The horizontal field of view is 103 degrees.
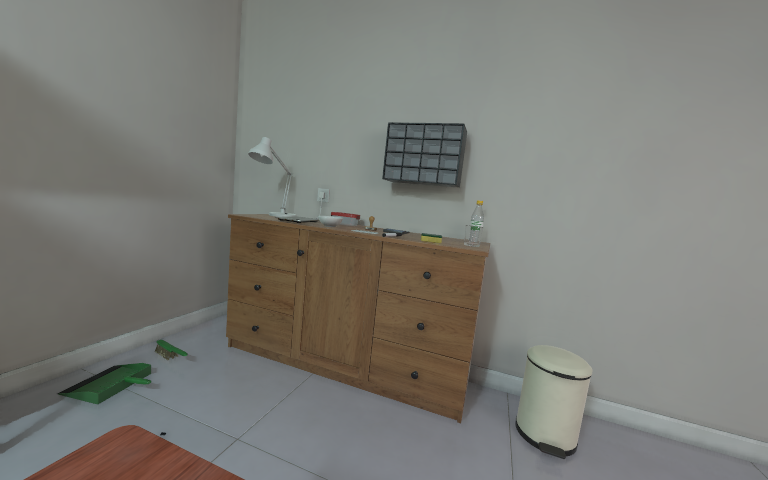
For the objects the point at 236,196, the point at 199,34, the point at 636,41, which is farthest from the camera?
the point at 236,196

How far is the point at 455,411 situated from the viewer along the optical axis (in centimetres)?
141.9

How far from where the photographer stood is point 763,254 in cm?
129.9

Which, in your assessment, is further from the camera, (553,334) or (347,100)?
(347,100)

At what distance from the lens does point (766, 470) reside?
1.314 m

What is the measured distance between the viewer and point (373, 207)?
1881mm

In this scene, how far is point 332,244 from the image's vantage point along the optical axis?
153.2 centimetres

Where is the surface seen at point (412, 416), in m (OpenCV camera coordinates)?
(0.131, 0.811, 1.418)

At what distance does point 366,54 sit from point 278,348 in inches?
69.37

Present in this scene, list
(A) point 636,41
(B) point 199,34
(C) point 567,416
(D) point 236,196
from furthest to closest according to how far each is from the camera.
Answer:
(D) point 236,196 > (B) point 199,34 > (A) point 636,41 > (C) point 567,416

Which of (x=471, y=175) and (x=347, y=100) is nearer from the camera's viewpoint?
(x=471, y=175)

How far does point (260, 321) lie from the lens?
172.8 centimetres

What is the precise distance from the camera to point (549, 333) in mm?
1603

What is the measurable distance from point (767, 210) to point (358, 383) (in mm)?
1951

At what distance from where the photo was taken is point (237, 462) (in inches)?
42.77

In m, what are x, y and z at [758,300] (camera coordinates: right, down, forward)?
(1.597, 0.258, 1.316)

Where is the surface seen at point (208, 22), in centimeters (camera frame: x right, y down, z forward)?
(-107.3, -133.0, 188.5)

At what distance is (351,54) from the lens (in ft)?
6.071

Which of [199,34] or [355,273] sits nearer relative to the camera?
[355,273]

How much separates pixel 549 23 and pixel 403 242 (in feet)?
4.204

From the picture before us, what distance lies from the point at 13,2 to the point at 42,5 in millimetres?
88

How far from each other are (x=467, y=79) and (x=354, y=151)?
0.743m

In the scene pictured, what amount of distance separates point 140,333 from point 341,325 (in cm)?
118.7
